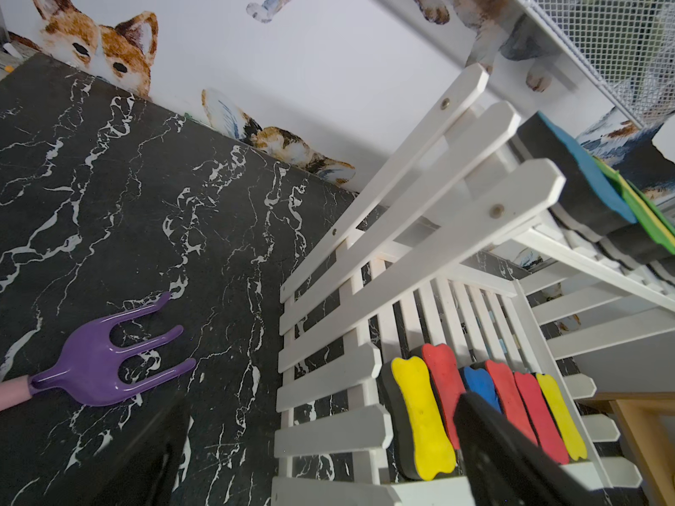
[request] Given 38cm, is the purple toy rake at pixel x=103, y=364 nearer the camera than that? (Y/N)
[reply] Y.
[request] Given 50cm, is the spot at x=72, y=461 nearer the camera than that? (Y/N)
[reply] Y.
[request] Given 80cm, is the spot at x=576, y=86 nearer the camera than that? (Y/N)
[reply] Y.
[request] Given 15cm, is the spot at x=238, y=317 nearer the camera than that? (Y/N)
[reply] N.
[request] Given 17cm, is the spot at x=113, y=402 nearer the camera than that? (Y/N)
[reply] N.
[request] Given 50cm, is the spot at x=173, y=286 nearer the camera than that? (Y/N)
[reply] Y.
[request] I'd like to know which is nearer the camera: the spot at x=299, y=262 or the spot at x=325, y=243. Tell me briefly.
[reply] It looks like the spot at x=325, y=243 is nearer.
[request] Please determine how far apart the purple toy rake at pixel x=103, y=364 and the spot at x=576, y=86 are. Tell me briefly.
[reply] Roughly 69cm.
